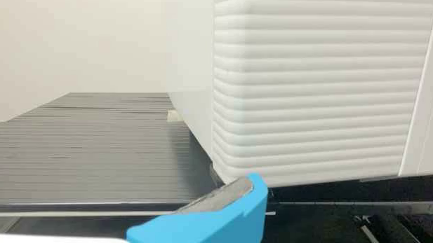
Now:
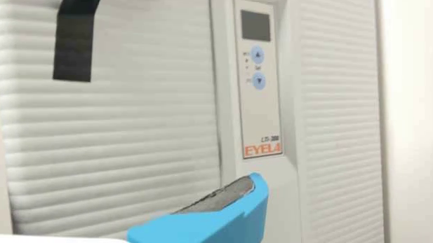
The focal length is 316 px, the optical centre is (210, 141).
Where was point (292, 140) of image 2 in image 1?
out of view
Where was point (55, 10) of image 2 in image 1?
out of view
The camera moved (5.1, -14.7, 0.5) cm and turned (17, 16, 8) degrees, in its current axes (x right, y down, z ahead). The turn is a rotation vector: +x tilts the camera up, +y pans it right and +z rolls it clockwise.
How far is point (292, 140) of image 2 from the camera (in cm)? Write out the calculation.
Match in image 1: out of view, so can't triangulate
Depth by eye ≈ 20.6 cm
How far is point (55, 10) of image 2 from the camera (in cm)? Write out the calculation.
Match in image 1: out of view, so can't triangulate
Depth by eye ≈ 13.7 cm
